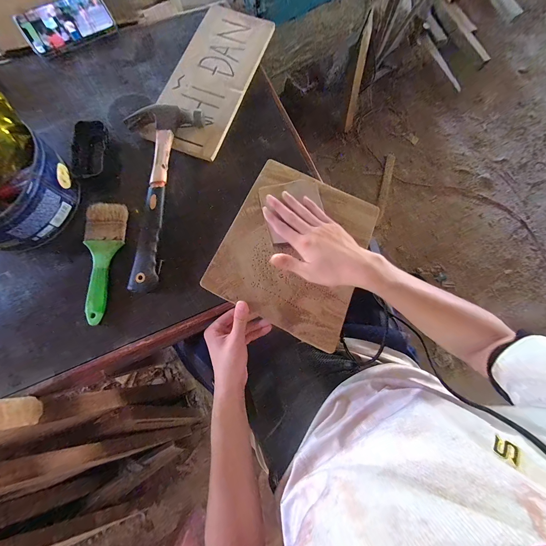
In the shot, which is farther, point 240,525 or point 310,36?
point 310,36

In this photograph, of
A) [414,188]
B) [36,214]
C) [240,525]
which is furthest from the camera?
[414,188]

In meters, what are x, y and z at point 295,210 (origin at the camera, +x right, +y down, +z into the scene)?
(0.038, -0.104, 0.418)

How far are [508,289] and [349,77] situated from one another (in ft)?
3.77

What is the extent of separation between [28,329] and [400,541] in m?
0.53

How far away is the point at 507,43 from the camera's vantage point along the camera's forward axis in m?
1.51

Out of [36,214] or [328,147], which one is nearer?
[36,214]

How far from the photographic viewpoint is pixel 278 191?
0.44 m

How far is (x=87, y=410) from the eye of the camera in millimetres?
478

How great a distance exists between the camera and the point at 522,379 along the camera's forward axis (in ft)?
0.95

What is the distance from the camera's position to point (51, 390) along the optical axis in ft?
1.33

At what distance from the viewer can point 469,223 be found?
123.9 centimetres

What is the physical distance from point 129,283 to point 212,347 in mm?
163

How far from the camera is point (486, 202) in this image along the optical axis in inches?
48.06

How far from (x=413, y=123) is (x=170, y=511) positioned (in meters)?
2.04

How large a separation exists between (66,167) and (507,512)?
654 millimetres

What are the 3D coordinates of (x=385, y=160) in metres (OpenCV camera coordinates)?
(0.588, -0.588, 1.308)

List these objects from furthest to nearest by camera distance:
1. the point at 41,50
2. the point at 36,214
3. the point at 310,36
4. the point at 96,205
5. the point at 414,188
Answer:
the point at 414,188
the point at 310,36
the point at 41,50
the point at 96,205
the point at 36,214

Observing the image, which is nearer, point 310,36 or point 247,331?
point 247,331

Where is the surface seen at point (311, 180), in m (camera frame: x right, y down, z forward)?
(0.068, -0.164, 0.442)

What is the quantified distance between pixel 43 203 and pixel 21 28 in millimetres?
383

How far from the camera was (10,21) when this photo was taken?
1.513 ft

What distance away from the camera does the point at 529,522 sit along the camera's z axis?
0.569 feet
